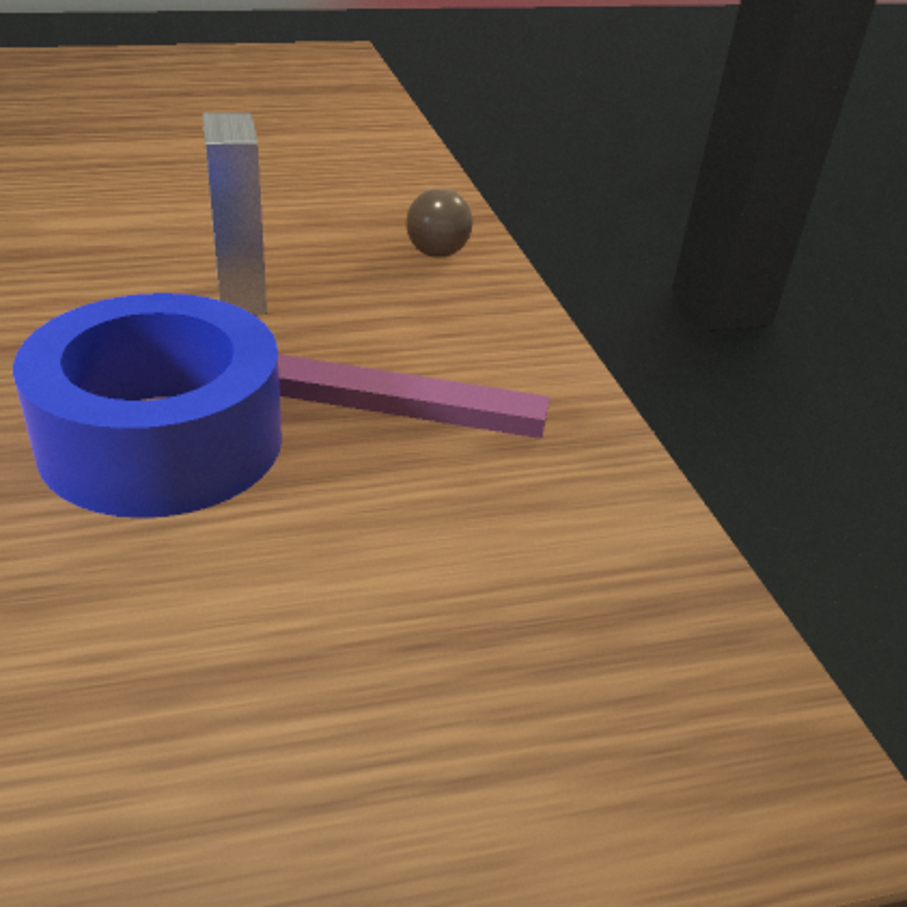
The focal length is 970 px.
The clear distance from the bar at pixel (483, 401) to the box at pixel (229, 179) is 63 millimeters.
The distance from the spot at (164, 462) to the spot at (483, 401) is 164 millimeters.
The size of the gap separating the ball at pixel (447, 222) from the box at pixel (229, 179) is 97 millimeters.
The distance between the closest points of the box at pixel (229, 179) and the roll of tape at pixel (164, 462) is 64 millimeters.
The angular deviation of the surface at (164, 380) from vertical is 0 degrees.
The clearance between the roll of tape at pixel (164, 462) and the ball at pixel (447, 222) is 178 millimeters.
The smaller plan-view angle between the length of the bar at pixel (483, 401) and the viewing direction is 83 degrees.
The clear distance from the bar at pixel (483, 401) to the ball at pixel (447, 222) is 146 millimeters.
